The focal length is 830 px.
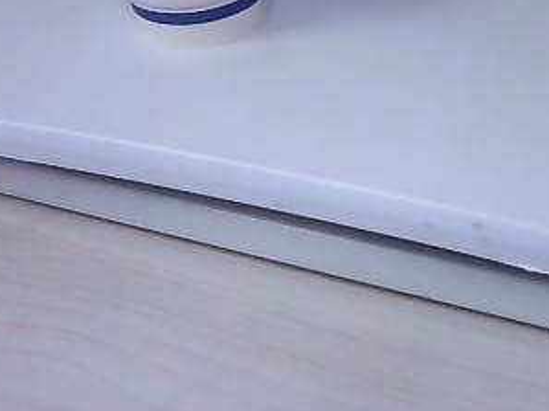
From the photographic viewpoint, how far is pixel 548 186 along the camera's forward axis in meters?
0.247

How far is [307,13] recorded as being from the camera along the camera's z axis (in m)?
0.355

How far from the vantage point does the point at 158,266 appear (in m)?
0.340

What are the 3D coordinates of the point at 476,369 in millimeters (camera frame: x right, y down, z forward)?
(68, 55, 273)

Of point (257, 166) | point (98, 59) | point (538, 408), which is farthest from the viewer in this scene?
point (98, 59)

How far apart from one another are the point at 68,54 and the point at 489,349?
0.207 metres

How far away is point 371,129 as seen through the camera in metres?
0.285

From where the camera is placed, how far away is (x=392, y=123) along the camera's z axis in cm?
28.6

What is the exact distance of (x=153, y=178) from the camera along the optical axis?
30.0 centimetres

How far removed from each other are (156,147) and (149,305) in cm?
6.5

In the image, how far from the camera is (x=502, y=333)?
0.281m

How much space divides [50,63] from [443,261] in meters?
0.186

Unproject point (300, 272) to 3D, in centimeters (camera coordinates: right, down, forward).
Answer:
(1.0, 2.6, 32.1)

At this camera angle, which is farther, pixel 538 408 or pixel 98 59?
pixel 98 59

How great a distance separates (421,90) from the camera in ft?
0.977

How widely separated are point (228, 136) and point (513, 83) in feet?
0.334

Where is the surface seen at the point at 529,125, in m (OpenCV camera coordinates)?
(0.084, -0.027, 0.272)

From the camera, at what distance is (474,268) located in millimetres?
258

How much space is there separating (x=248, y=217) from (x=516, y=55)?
0.115 metres

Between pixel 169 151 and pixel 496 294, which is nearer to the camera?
pixel 496 294

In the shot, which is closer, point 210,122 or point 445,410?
point 445,410

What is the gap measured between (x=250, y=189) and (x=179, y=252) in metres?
0.075

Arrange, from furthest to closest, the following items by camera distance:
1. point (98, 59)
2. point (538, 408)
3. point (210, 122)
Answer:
point (98, 59), point (210, 122), point (538, 408)
